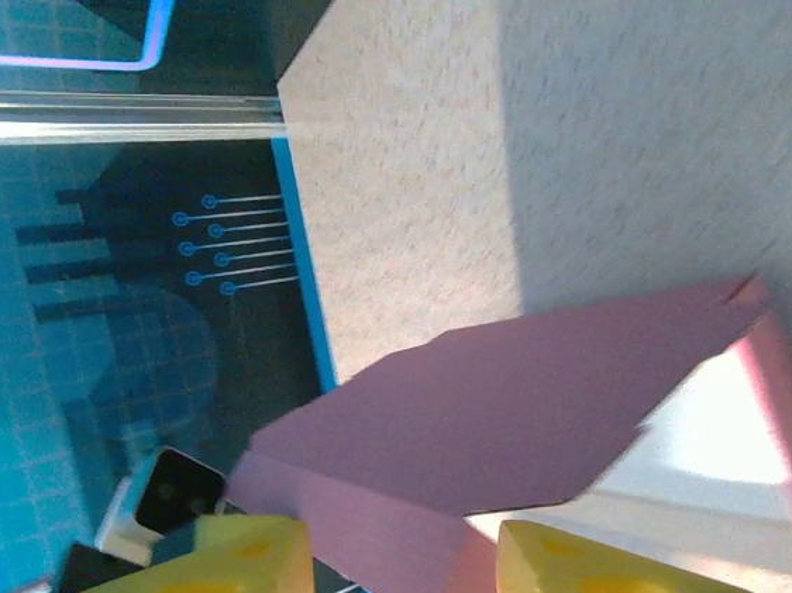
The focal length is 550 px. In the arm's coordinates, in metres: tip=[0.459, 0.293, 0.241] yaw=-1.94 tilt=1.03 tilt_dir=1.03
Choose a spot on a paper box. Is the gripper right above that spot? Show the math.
Paper box: pixel (534, 416)
Where the gripper would land: right of the image
Error right in the image ≈ -0.058 m
Error up in the image ≈ -0.021 m
Image right, in the arm's axes = (cos(yaw), sin(yaw)) = (cos(-1.94), sin(-1.94)) = (-0.361, -0.933)
Image up, in the arm's axes = (-sin(yaw), cos(yaw)) = (0.933, -0.361)
Move = error right * image right + error up * image up = -0.058 * (-0.361, -0.933) + (-0.021) * (0.933, -0.361) = (0.001, 0.062) m
Goal = tip + move = (0.459, 0.293) + (0.001, 0.062) = (0.460, 0.355) m
Length of the move = sqrt(0.001^2 + 0.062^2) = 0.062 m
Lined up (within 0.02 m)? 0.062 >= 0.02, so no
